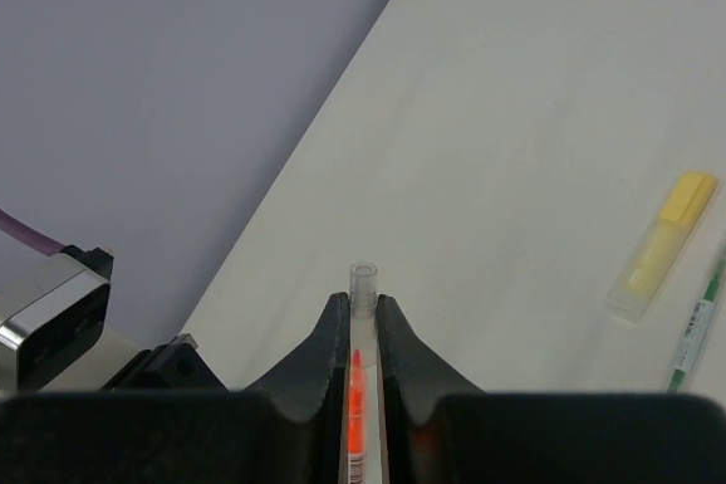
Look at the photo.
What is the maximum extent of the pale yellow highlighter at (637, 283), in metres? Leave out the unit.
0.114

